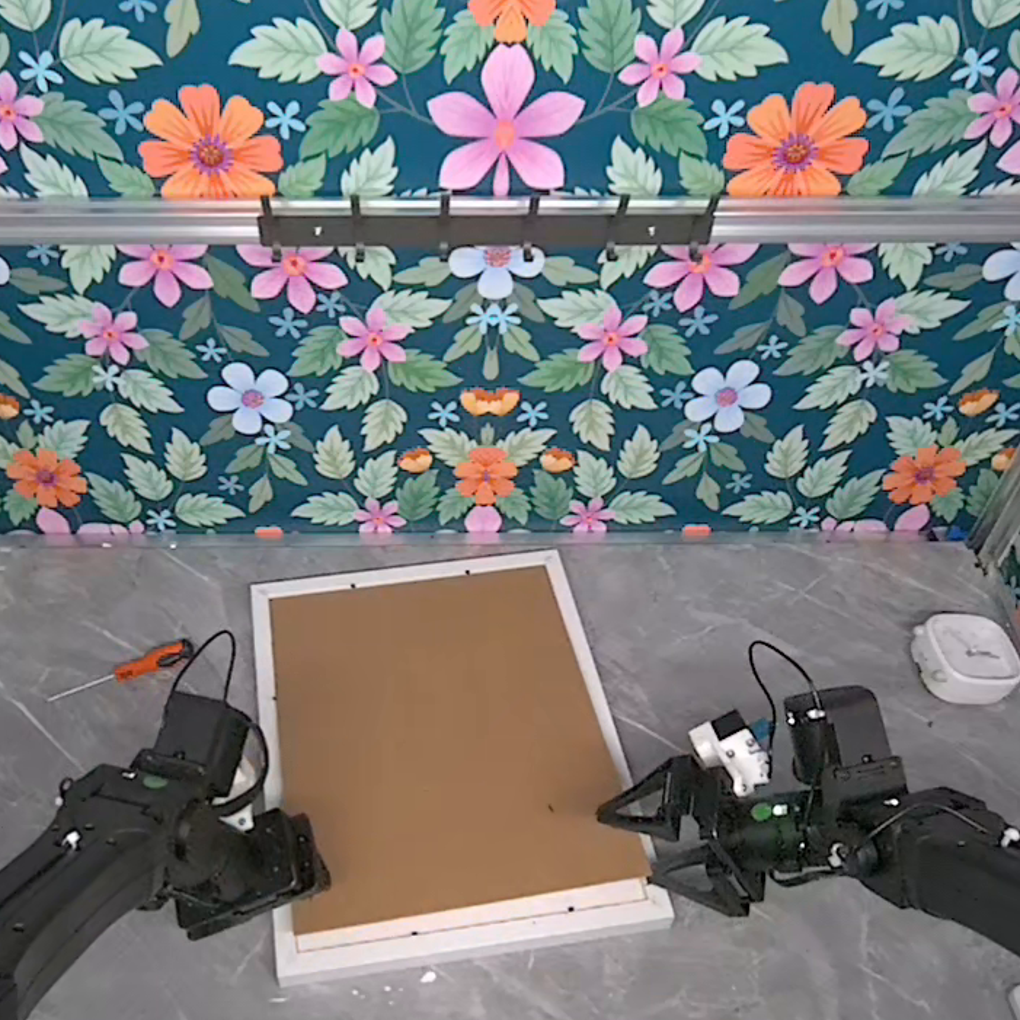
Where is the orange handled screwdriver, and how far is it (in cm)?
(173, 652), 109.4 cm
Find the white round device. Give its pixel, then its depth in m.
(962, 659), 1.074 m
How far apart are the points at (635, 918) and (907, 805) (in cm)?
29.4
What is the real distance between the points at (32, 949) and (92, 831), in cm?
10.0
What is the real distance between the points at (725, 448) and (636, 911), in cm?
53.1
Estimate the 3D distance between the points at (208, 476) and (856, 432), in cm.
71.1
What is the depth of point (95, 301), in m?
1.02
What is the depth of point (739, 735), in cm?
86.1
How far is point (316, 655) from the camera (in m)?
1.08
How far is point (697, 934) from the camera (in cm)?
93.1
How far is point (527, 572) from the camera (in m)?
1.17
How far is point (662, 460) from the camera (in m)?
1.18
